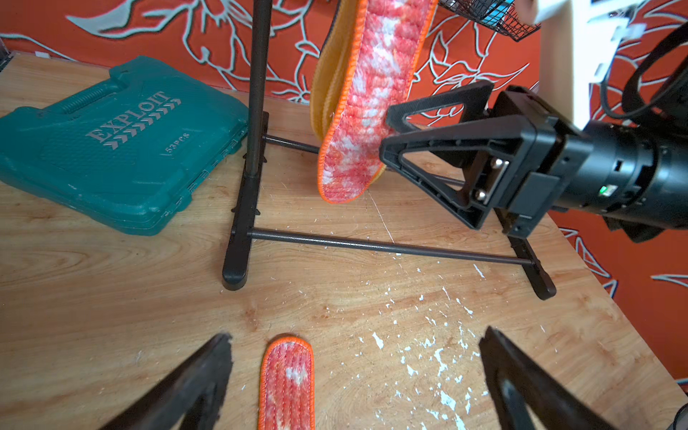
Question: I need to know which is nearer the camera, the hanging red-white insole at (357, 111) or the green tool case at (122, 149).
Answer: the hanging red-white insole

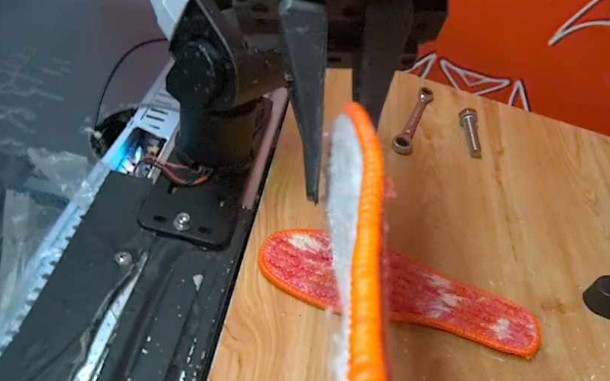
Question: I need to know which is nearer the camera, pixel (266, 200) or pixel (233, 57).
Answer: pixel (233, 57)

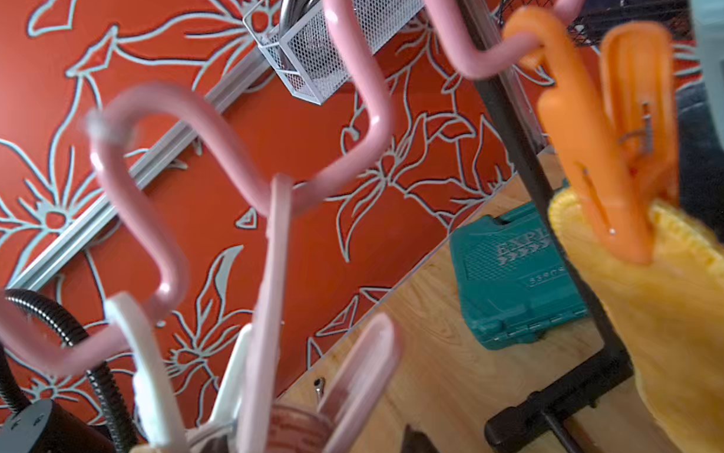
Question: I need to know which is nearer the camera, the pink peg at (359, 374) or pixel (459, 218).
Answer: the pink peg at (359, 374)

